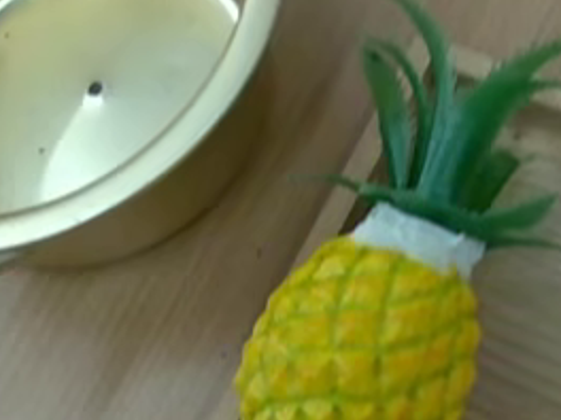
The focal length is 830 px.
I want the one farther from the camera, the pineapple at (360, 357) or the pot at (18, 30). the pot
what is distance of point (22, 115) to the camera 0.312 m
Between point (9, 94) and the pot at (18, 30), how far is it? 0.027 m
